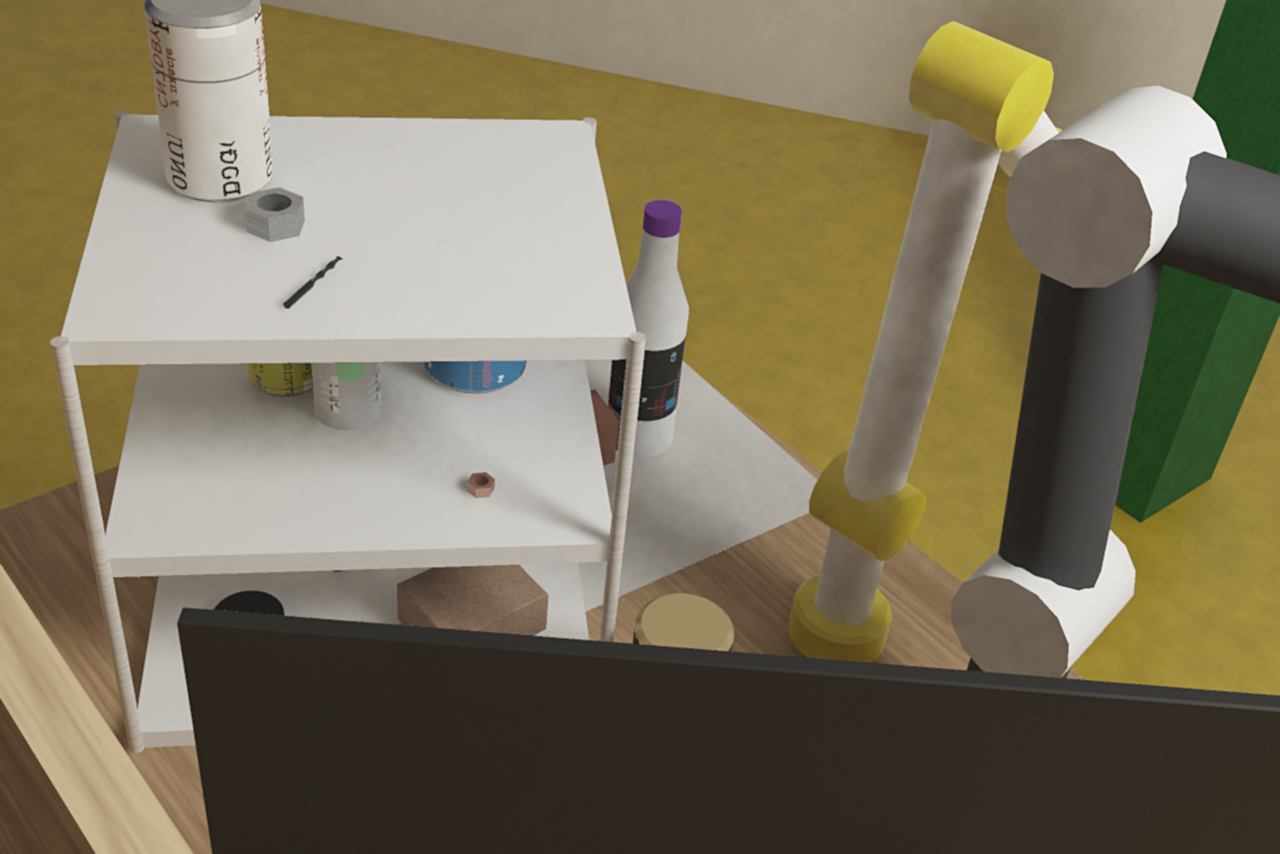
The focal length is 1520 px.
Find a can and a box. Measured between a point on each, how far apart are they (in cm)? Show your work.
Can: pixel (211, 96), depth ≈ 90.0 cm
Box: pixel (474, 599), depth ≈ 110.1 cm
Difference in the image plane ≈ 34.7 cm
Depth difference = 110.1 - 90.0 = 20.1 cm
Total distance = √(difference in the image plane² + depth difference²) = √(34.7² + 20.1²) = 40.1 cm
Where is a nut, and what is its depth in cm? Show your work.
Position in the image: (274, 214)
Opposite edges: (245, 217), (303, 211)
Span in the image = √((303 - 245)² + (217 - 211)²) = 58 px
True span ≈ 3.5 cm
Distance = focal length × true span / span in the image = 1520 × 3.5 / 58 = 91.7 cm
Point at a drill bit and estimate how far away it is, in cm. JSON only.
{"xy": [310, 284], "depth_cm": 88.1}
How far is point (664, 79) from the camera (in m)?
3.527
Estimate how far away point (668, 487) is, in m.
1.297
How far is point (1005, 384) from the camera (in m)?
2.716
